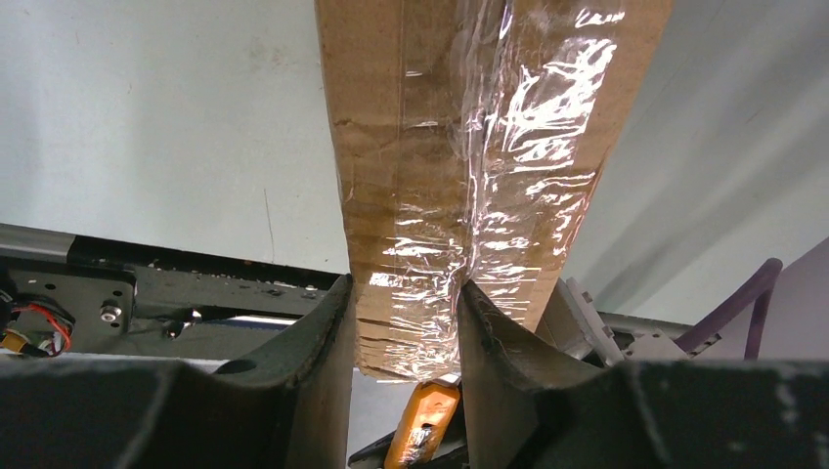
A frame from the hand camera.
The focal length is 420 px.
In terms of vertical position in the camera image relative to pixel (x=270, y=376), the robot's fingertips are further up.
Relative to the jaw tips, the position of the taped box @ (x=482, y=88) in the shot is higher.
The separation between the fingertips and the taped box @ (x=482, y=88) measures 7cm.
